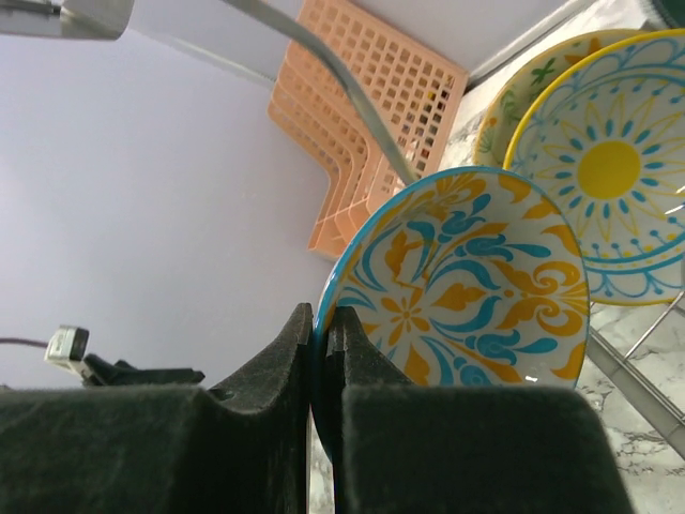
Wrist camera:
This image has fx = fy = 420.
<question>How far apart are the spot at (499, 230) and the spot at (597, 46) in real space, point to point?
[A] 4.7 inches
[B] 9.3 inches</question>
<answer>A</answer>
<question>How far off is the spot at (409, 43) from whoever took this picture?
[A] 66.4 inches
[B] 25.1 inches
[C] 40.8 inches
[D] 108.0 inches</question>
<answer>B</answer>
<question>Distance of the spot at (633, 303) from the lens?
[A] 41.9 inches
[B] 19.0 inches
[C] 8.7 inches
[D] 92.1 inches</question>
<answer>C</answer>
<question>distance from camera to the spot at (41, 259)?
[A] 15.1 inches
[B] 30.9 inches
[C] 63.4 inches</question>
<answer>B</answer>
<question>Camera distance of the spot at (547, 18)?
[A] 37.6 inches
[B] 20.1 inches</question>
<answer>B</answer>
